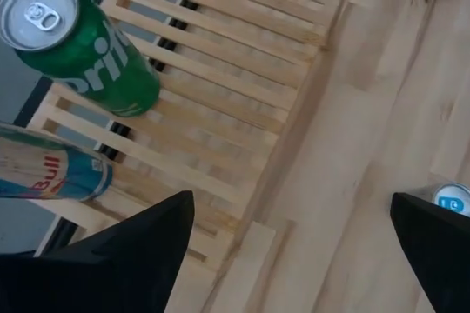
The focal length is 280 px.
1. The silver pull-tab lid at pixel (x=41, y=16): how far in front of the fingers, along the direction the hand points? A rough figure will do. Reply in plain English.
10 cm or so.
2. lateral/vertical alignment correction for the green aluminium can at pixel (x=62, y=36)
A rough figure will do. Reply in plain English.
15 cm left and 7 cm up, roughly.
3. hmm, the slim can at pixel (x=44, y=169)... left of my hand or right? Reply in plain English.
Left, no doubt.
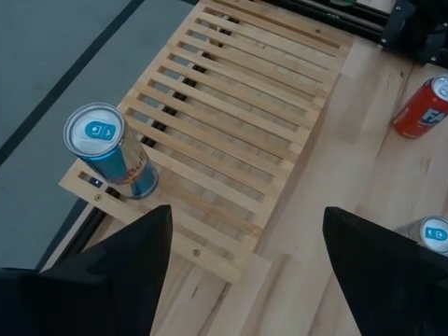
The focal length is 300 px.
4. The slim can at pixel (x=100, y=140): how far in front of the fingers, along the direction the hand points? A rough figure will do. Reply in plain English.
15 cm or so.
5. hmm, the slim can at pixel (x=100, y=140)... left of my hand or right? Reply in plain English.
Left, no doubt.
